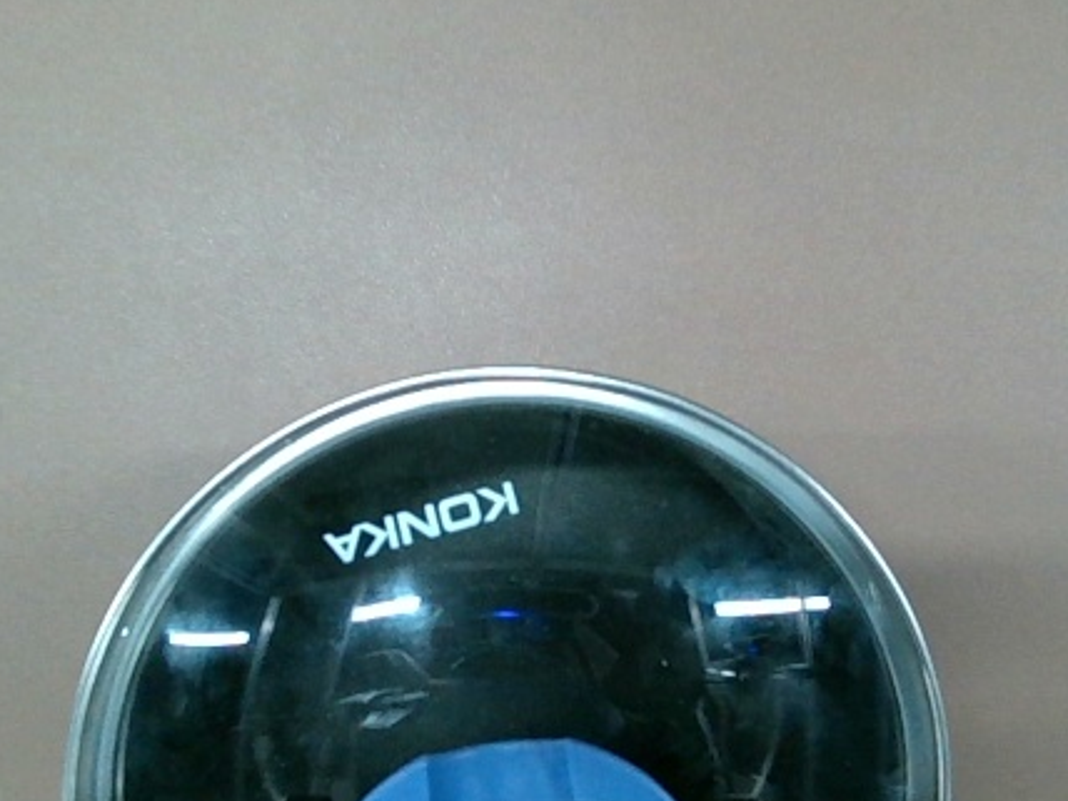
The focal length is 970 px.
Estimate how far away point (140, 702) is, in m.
0.183
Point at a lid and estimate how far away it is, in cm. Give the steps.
Pixel: (520, 562)
Opposite edges: (73, 724), (936, 705)
Apparent span = √((936 − 73)² + (724 − 705)²) = 863 px
True span ≈ 16.9 cm
Distance from the camera = focal length × true span / apparent span = 970 × 16.9 / 863 = 19.0 cm
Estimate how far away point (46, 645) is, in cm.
27.0
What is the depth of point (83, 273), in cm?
26.3
